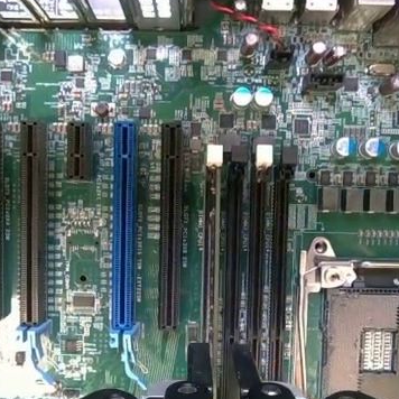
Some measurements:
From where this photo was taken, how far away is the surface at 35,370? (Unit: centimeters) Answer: 19.8 centimeters
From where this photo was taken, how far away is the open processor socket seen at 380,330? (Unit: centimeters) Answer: 19.9 centimeters
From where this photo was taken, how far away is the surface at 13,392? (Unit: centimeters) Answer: 19.8 centimeters
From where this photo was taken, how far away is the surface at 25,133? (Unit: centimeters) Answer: 18.7 centimeters
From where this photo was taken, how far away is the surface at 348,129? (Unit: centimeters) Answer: 20.1 centimeters
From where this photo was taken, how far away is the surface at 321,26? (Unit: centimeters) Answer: 20.0 centimeters
